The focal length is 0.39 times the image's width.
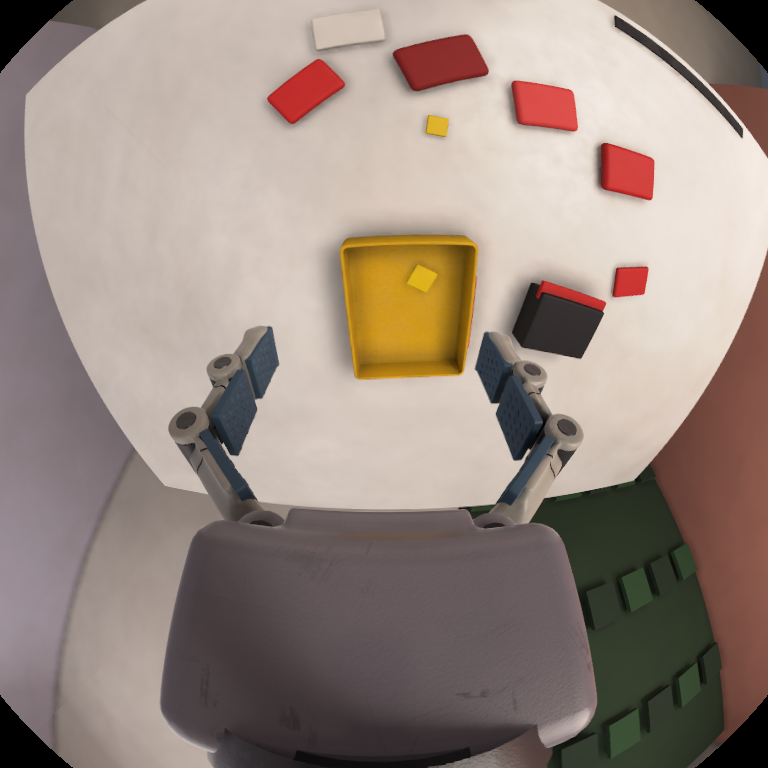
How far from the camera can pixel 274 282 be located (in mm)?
421

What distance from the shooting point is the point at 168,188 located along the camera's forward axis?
30.0cm

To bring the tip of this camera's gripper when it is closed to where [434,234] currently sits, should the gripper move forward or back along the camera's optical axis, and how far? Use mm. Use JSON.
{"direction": "forward", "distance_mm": 242}

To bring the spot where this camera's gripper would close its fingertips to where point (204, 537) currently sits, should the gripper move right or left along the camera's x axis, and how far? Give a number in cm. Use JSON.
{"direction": "left", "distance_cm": 3.0}

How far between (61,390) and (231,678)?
1.562 m

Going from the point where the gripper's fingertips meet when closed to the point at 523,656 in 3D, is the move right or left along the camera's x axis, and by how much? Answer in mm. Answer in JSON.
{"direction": "right", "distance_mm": 25}

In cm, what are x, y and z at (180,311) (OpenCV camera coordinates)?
(-36.7, -13.1, 43.9)

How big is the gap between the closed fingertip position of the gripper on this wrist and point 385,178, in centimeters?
31.8

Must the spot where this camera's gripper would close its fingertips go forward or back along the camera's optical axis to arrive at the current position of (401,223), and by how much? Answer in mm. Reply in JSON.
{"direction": "forward", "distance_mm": 232}

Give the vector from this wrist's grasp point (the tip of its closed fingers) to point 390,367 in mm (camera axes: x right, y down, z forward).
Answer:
(14, -11, 360)

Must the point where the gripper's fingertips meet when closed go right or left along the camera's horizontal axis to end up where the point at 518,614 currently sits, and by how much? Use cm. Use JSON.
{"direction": "right", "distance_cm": 2.5}

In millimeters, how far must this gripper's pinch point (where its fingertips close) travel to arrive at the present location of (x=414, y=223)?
313

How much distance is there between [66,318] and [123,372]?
22.3 cm

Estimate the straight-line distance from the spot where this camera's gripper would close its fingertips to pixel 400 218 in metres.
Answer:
0.311

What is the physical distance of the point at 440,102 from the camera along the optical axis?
0.256 m

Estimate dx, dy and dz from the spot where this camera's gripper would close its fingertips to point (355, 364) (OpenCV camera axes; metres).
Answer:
(-0.042, -0.014, 0.326)

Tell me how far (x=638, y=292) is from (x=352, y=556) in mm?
645

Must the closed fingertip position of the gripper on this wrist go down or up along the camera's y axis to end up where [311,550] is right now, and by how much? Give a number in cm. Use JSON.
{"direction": "down", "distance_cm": 4.5}

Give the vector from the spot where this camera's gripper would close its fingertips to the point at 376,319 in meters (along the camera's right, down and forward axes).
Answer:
(-0.009, -0.085, 0.321)

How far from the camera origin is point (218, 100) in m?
0.228
